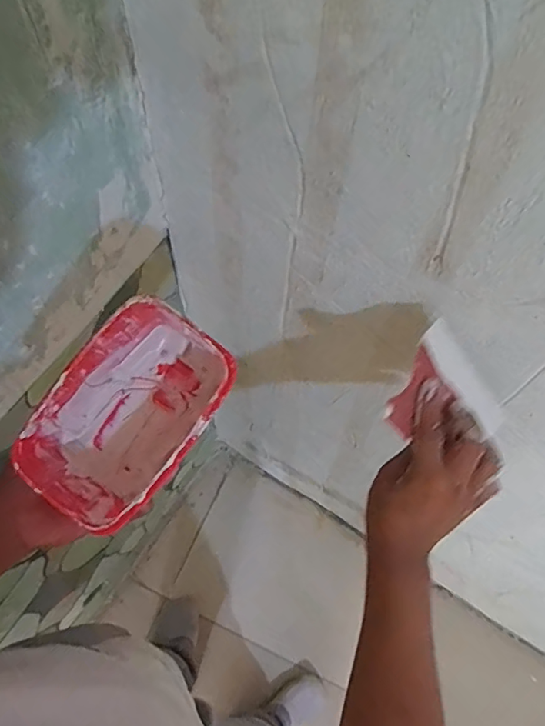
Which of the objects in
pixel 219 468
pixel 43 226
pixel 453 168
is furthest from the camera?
pixel 219 468

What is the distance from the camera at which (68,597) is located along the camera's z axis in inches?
41.50

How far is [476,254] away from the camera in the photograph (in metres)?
0.410

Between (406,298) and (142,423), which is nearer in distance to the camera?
(142,423)

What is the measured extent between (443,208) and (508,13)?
5.43 inches

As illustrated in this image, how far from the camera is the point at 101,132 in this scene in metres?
0.466

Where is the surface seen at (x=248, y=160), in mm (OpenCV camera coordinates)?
(-23, -190, 478)

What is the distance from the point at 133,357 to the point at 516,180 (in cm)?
31.3

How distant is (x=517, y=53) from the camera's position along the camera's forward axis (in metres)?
0.283

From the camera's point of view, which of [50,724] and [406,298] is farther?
[406,298]

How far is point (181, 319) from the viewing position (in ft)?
1.174

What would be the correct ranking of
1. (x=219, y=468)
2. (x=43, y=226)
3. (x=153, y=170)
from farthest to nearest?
1. (x=219, y=468)
2. (x=153, y=170)
3. (x=43, y=226)

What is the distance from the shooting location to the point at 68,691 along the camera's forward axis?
339 millimetres

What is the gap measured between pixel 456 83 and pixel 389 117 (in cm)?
5.2

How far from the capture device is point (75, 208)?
19.26 inches

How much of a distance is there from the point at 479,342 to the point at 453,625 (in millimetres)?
1234

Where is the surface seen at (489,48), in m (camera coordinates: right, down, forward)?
(0.120, -0.175, 0.288)

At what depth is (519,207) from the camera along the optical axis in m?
0.356

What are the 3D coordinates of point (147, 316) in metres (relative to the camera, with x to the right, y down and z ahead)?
(-0.099, -0.037, 0.399)

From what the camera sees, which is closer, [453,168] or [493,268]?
[453,168]

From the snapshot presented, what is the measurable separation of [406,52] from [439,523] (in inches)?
13.84

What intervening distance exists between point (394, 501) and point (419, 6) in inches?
13.59

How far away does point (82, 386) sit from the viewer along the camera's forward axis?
398 mm
